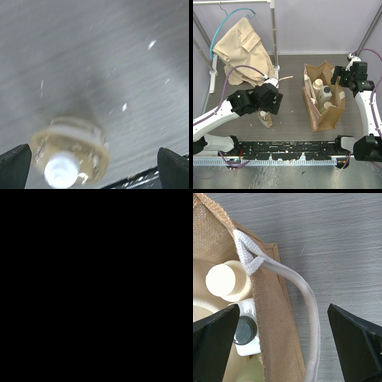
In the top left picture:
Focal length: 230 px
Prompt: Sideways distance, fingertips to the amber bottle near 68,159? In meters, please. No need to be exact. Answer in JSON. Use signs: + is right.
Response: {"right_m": -0.02}

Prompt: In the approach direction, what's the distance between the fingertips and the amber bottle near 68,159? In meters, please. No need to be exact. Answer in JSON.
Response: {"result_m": 0.02}

